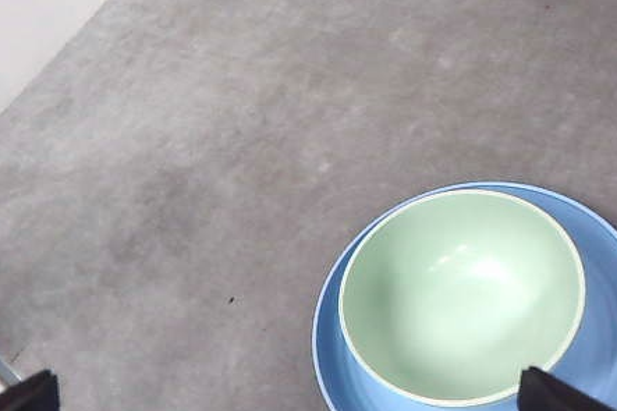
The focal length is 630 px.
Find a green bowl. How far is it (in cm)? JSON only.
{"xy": [464, 291], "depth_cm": 41.3}
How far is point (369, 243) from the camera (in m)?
0.396
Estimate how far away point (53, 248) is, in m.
0.604
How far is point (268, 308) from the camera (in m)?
0.468
